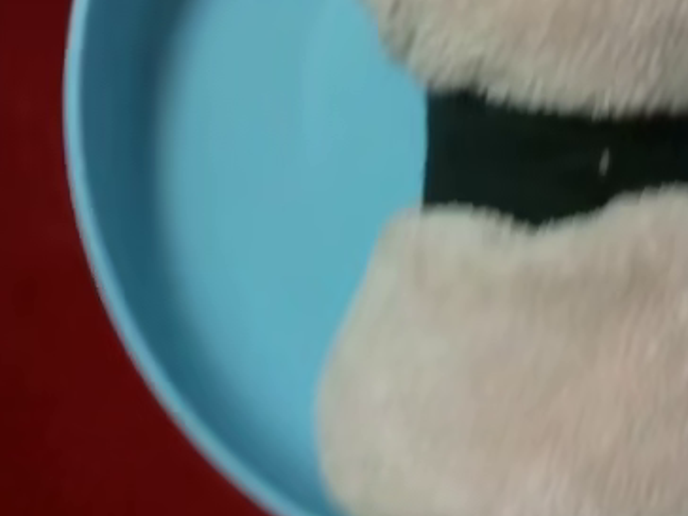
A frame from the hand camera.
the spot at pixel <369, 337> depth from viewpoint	8.1 in
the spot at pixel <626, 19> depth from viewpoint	6.8 in
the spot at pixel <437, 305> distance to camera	7.6 in
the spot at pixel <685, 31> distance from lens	6.9 in
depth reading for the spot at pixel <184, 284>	10.5 in
